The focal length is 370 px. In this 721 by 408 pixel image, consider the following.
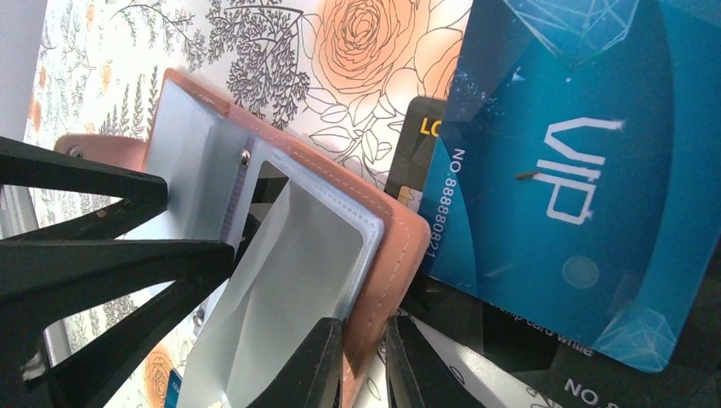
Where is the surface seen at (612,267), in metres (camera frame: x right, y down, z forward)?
(0.047, 0.011, 0.067)

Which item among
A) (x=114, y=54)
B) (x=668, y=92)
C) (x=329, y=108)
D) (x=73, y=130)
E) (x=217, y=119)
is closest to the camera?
(x=668, y=92)

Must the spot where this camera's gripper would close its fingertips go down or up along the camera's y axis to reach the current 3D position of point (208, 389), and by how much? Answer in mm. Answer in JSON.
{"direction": "down", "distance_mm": 38}

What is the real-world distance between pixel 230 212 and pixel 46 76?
12.55 inches

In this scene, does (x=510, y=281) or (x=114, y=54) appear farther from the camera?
(x=114, y=54)

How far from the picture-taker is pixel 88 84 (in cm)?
25.6

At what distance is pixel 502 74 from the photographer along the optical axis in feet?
0.263

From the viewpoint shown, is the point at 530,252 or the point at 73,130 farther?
the point at 73,130

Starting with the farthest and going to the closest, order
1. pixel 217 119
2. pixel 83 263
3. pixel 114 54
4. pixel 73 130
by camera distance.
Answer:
pixel 73 130, pixel 114 54, pixel 217 119, pixel 83 263

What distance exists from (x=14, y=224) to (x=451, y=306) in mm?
508

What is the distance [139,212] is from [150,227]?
0.077 feet

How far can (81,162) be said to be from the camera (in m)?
0.132

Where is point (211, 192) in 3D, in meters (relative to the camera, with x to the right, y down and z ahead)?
(-0.060, -0.006, 0.145)

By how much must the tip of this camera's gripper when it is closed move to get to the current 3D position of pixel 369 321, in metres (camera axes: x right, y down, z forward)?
(0.000, -0.004, 0.000)

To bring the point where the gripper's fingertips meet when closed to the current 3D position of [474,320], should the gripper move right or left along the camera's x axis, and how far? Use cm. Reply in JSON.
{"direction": "right", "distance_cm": 2.4}

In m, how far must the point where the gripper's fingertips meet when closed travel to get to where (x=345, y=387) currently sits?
0.017

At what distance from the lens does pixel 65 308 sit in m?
0.082

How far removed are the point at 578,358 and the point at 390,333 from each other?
38mm

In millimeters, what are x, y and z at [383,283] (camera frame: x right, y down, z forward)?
(6, 19, 92)

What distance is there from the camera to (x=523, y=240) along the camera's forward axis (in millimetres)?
77

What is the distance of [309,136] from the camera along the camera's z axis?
0.119 m

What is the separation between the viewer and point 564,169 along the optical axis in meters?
0.072

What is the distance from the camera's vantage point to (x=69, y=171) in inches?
4.98

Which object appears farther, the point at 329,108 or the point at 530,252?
the point at 329,108

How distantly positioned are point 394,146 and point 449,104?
0.019 meters

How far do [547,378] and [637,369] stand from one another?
16 millimetres

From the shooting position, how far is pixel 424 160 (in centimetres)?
9.3
